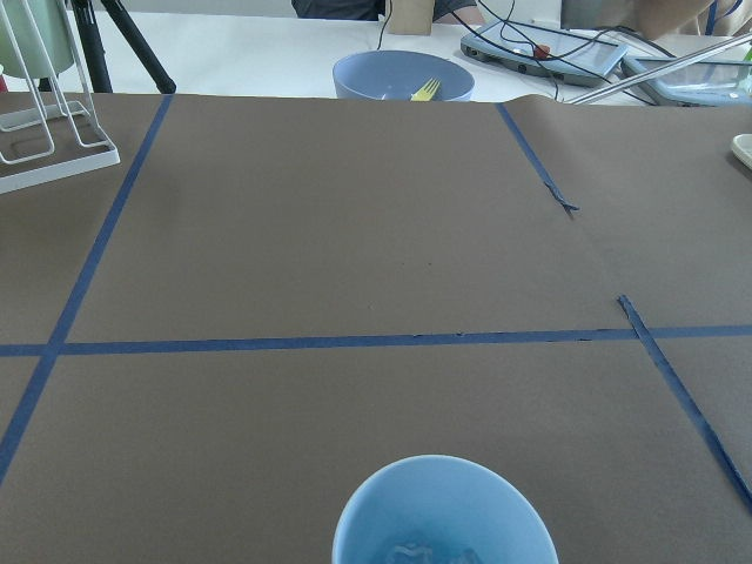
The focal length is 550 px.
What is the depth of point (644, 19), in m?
1.263
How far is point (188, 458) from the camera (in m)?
0.299
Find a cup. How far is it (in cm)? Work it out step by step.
Pixel: (411, 18)
Opposite edges: (387, 17), (432, 17)
Apparent size = 432 − 387 = 45 px
True size ≈ 9.7 cm
Distance = focal length × true size / apparent size = 550 × 9.7 / 45 = 118.6 cm
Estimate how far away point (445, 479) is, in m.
0.217
